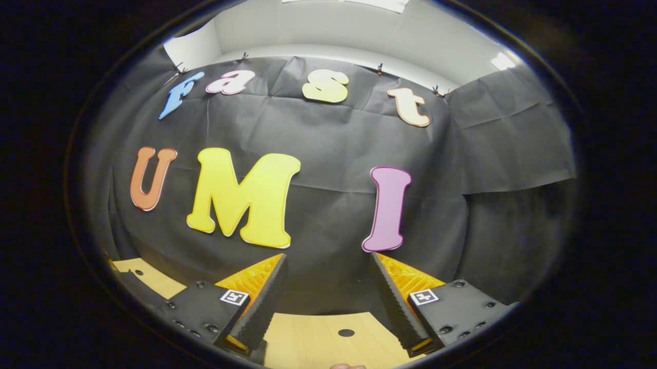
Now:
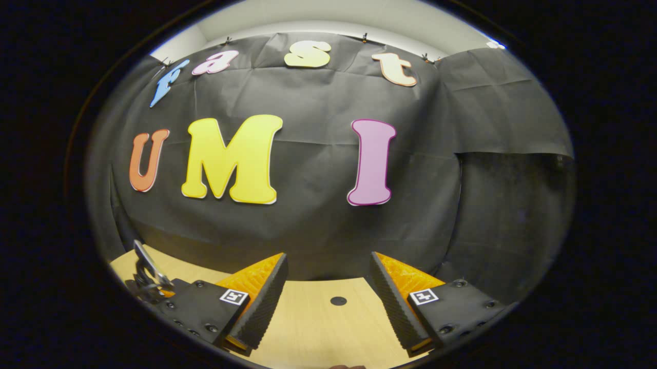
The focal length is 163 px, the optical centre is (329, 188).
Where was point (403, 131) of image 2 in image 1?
[417, 177]
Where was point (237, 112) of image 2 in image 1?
[252, 146]
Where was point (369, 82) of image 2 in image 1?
[385, 123]
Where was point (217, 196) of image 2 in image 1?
[227, 233]
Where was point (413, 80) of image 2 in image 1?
[427, 120]
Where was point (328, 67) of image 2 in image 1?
[346, 104]
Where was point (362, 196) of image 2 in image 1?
[376, 243]
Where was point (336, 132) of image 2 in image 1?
[354, 179]
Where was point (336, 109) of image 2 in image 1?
[353, 153]
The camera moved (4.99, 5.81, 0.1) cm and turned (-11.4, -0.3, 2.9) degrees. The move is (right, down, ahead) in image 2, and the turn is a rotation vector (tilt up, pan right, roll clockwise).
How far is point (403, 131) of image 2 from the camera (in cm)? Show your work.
In image 1: (417, 177)
Lens distortion: too large to triangulate
Depth by eye ≈ 47.6 cm
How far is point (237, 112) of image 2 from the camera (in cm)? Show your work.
In image 1: (252, 146)
Lens distortion: too large to triangulate
Depth by eye ≈ 39.6 cm
